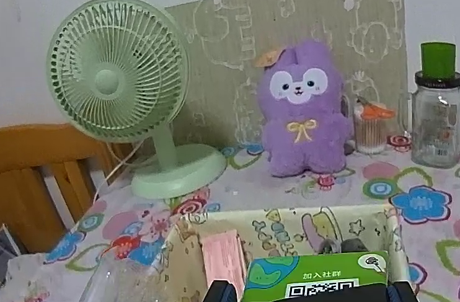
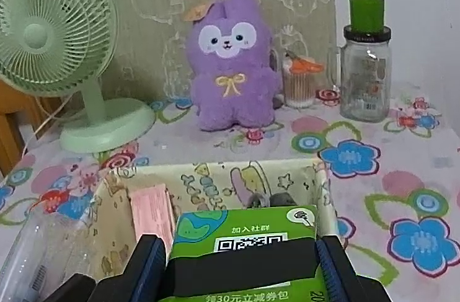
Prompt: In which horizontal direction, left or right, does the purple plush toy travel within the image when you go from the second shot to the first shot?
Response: Right.

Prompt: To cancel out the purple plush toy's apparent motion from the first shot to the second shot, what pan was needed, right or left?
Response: Left.

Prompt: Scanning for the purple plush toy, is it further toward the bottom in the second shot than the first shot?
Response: No.

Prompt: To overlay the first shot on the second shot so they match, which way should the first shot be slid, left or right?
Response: Left.

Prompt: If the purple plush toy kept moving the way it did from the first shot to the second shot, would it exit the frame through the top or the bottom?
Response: The top.

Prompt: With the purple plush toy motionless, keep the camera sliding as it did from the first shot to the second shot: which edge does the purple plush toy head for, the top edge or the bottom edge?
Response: The top edge.

